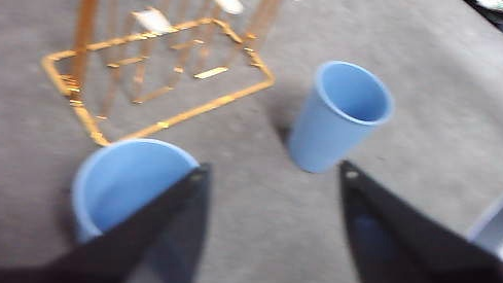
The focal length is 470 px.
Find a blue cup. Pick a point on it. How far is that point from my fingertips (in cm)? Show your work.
Where the fingertips would meet: at (274, 177), depth ≈ 13.3 cm
Blue cup: at (348, 102), depth ≈ 50.4 cm
Ahead = object depth - fingertip depth = 50.4 - 13.3 = 37.1 cm
Right of the fingertips ≈ 7.9 cm
Down from the fingertips ≈ -0.6 cm
Distance = √(ahead² + right² + down²) = √(37.1² + 7.9² + (-0.6)²) = 37.9 cm
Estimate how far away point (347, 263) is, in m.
0.452
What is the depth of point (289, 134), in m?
0.536
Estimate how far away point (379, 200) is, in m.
0.105
